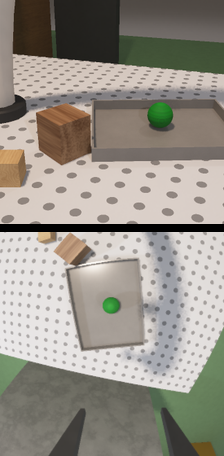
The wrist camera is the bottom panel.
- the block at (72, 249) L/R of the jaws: Left.
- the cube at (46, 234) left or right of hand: Left.
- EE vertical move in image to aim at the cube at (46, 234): Up.
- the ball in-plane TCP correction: 2.5 cm left; 5.8 cm up.
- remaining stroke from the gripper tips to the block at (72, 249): 22.1 cm.
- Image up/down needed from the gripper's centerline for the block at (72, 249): Up.
